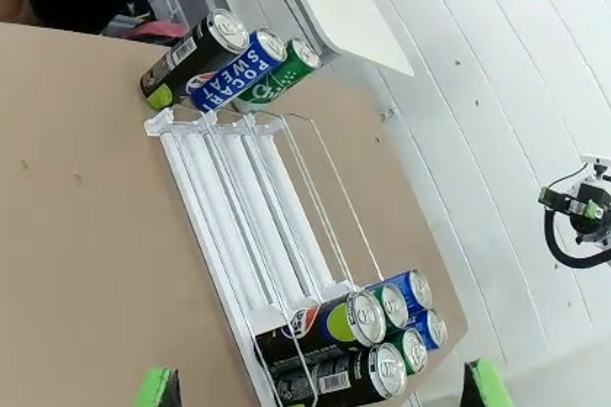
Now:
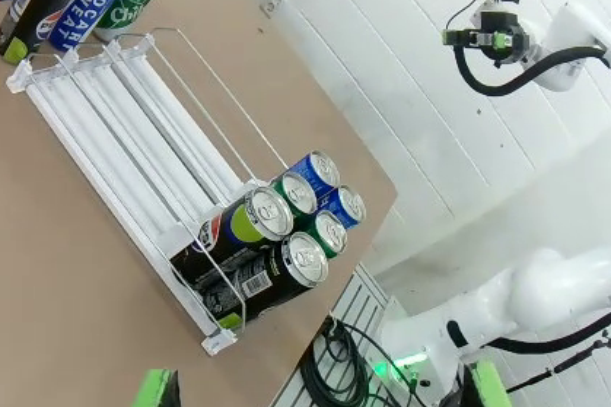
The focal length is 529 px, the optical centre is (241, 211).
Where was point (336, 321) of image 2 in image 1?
out of view
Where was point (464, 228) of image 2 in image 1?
[513, 377]
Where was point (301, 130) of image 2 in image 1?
[396, 245]
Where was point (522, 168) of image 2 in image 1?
[584, 331]
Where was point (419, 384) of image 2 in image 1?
out of view
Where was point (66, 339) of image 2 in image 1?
[140, 383]
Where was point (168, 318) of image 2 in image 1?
[237, 391]
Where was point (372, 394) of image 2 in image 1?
out of view
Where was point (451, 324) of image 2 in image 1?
out of view
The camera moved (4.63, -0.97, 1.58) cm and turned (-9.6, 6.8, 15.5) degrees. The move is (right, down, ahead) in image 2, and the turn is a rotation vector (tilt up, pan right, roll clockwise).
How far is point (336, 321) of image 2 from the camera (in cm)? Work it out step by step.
Same point in image 1: out of view, so can't triangulate
Depth: about 94.0 cm
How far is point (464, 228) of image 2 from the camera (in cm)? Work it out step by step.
Same point in image 1: (513, 377)
Lens distortion: too large to triangulate
Depth: about 198.5 cm
